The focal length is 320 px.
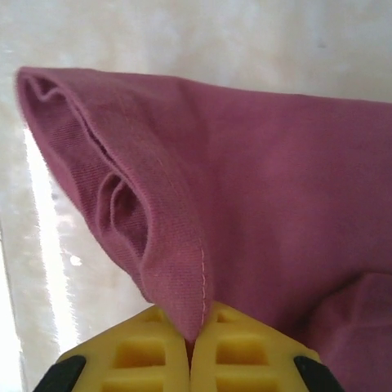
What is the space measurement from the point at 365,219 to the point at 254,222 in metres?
0.06

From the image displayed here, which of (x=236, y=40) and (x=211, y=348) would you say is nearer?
(x=211, y=348)

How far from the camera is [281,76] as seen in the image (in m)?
0.16

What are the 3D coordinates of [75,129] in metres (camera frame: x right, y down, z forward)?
(-0.032, -0.018, 0.085)

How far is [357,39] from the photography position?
6.54 inches

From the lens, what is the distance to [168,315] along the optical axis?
0.07m

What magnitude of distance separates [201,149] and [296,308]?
0.299 feet

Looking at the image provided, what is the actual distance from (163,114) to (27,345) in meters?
0.13

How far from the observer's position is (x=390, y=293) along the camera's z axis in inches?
6.13

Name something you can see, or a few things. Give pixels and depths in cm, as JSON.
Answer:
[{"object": "long maroon cloth t-shirt", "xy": [296, 187], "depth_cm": 15.7}]

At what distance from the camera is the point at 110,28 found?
0.518ft

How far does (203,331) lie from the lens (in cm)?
7.3

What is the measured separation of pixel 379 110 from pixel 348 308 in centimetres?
9.9

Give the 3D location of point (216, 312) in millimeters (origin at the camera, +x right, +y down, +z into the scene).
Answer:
(5, 30, 83)

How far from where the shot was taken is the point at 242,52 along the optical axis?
6.38 inches

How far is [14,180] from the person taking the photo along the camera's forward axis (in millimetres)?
157

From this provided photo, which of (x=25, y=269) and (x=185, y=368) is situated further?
(x=25, y=269)

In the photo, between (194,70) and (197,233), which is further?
(194,70)
